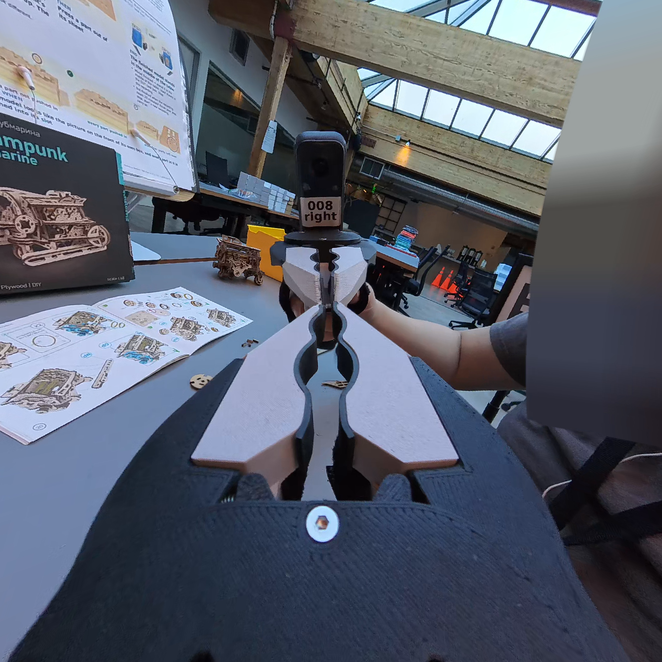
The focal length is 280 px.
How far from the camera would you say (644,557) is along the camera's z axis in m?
0.187

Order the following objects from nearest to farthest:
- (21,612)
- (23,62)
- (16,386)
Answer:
(21,612) < (16,386) < (23,62)

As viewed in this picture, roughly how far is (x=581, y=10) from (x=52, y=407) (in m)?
5.351

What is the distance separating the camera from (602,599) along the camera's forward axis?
0.193 meters

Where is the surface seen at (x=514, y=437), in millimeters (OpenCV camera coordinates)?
(210, 121, 317)

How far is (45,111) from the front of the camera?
1.094 feet

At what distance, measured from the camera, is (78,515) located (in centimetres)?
16.2

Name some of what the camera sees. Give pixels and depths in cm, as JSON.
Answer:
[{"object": "kit box", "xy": [61, 214], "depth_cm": 31.8}, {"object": "finished wooden model", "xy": [238, 263], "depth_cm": 58.1}, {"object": "grey table", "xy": [71, 501], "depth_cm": 16.6}, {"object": "open instruction booklet", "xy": [107, 351], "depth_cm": 27.8}]

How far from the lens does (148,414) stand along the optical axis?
0.237 meters

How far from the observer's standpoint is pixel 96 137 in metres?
0.386

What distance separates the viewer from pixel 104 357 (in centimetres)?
27.1

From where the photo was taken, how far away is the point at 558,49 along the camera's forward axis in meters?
4.025

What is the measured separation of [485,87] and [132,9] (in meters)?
4.644

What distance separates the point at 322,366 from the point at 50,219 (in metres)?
0.366

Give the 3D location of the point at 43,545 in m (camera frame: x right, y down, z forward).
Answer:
(-0.151, 0.113, 0.146)

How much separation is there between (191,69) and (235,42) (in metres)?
0.988

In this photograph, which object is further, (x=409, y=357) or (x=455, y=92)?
(x=455, y=92)

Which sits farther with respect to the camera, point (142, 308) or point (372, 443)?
point (142, 308)
